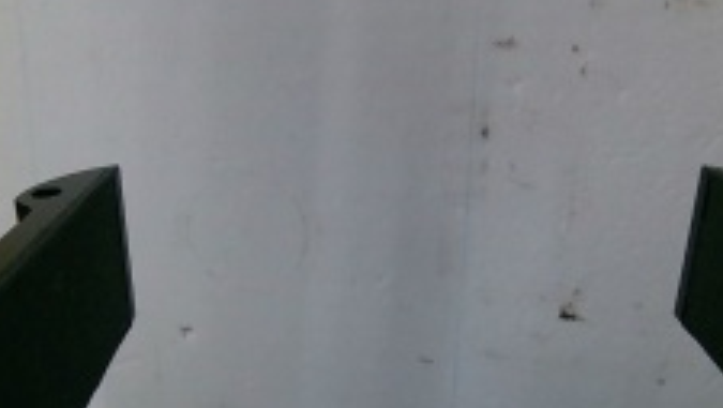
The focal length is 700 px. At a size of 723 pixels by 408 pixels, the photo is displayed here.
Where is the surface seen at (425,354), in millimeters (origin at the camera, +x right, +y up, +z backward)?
(25, -59, -276)

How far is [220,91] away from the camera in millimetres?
263

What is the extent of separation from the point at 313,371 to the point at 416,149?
4.00 inches

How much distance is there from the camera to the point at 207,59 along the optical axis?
26.1 cm

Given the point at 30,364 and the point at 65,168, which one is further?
the point at 65,168

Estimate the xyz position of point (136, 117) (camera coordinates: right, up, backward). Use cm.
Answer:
(-8.9, 3.4, -27.2)

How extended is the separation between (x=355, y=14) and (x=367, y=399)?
152 millimetres

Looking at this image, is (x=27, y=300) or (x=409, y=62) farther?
(x=409, y=62)

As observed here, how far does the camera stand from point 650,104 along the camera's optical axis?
0.239m

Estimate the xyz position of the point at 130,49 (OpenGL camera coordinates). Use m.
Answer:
(-0.090, 0.060, -0.266)

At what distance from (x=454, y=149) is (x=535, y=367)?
3.55 inches

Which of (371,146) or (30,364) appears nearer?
(30,364)

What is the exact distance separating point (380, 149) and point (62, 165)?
133 mm

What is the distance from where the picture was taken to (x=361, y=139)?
0.259m

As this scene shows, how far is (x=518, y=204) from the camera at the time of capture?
25.5 centimetres

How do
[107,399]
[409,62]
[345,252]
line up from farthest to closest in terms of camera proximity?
[107,399]
[345,252]
[409,62]

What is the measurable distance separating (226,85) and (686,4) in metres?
0.162

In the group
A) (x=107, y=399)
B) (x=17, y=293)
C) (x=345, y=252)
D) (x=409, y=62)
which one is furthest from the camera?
(x=107, y=399)

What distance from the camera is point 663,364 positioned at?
26.1 centimetres

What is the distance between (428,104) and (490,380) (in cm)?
11.0

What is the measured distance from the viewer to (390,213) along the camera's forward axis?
0.866 ft

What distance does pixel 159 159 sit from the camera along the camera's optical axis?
0.275 m

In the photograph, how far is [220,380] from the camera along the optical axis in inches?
11.65
